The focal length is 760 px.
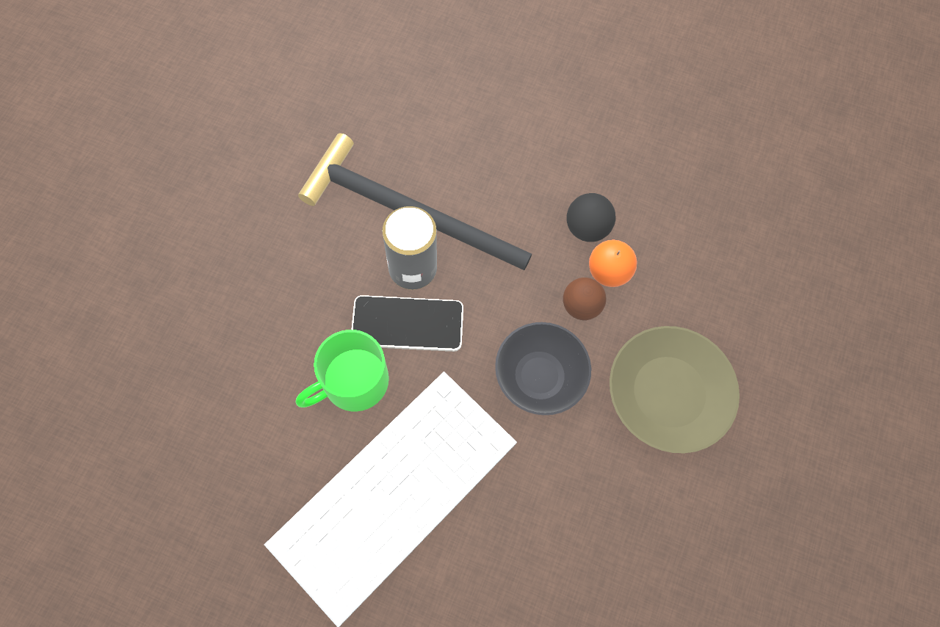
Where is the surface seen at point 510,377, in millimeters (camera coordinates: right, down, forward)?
(53, 83, 980)

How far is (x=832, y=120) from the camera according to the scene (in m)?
1.15

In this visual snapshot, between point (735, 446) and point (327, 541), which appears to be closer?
point (327, 541)

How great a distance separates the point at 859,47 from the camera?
1.19 m

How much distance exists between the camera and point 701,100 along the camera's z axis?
1149mm

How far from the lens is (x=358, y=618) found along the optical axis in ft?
2.90

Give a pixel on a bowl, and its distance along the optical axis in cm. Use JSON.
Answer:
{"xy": [543, 368], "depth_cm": 99.2}

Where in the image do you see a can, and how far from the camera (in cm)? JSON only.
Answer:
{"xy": [410, 247], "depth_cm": 91.5}

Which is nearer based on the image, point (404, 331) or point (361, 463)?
point (361, 463)

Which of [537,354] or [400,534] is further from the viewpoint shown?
[537,354]

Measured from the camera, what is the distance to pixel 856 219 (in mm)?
1088

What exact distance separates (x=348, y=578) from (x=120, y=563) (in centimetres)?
27.2

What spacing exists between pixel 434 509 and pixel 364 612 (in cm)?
14.2

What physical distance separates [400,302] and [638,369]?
0.33m

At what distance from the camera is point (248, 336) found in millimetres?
996

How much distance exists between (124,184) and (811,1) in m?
1.10

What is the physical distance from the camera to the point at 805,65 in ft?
3.87

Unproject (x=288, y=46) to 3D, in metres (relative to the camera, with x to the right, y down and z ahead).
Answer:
(-0.276, -0.408, 1.156)

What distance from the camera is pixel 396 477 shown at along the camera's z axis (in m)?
0.92
